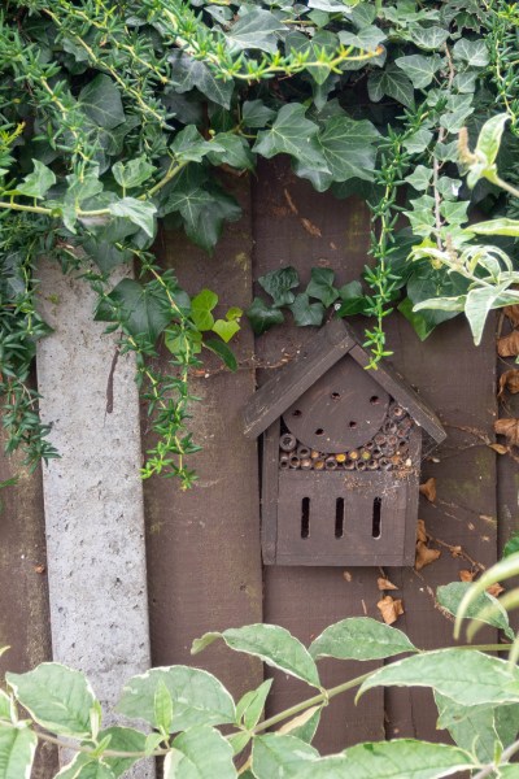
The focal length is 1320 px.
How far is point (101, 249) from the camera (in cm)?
141.9
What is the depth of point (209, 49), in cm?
127.2
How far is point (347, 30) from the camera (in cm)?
141.0
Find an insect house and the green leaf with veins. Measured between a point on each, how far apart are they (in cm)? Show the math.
Insect house: at (340, 457), depth ≈ 144.1 cm
Green leaf with veins: at (136, 309), depth ≈ 144.1 cm
Gap in the image plane ≈ 27.4 cm
Depth gap = 144.1 - 144.1 = 0.0 cm
Total distance = √(gap in the image plane² + depth gap²) = √(27.4² + 0.0²) = 27.4 cm
